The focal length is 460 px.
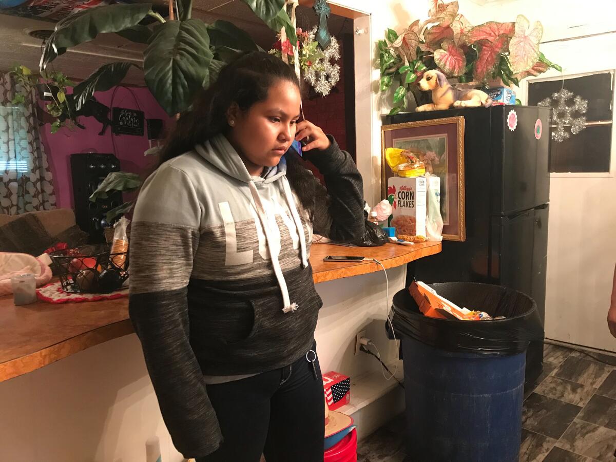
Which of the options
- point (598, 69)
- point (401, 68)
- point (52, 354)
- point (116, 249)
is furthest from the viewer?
point (598, 69)

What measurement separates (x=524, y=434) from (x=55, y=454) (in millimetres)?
1930

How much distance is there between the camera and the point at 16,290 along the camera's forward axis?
124 cm

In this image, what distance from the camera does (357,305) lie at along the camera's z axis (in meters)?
2.24

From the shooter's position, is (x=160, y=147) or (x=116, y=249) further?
(x=116, y=249)

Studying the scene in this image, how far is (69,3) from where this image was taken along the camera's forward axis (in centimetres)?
186

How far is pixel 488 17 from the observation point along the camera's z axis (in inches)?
123

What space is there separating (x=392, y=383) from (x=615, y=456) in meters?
0.93

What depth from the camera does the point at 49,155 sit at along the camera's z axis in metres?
2.17

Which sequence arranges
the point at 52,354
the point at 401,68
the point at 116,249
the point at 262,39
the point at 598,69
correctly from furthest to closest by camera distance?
the point at 262,39 → the point at 598,69 → the point at 401,68 → the point at 116,249 → the point at 52,354

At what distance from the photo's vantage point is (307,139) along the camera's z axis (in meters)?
1.21

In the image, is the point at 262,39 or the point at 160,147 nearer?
the point at 160,147

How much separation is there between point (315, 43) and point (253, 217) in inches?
47.2

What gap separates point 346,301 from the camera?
2.17 metres

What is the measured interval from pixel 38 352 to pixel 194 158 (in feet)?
1.63

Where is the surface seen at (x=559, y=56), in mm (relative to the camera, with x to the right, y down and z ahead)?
(1614, -1117, 2975)

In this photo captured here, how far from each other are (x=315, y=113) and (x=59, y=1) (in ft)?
10.3

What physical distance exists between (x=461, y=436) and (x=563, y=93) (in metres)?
2.33

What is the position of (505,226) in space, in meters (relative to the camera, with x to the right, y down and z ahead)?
(0.92, -0.02, 2.15)

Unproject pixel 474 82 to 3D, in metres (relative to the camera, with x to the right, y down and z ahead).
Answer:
(0.84, -0.74, 2.33)

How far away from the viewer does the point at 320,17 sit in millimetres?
1854

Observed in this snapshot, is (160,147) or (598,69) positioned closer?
(160,147)

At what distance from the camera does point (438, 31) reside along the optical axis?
2.19 metres
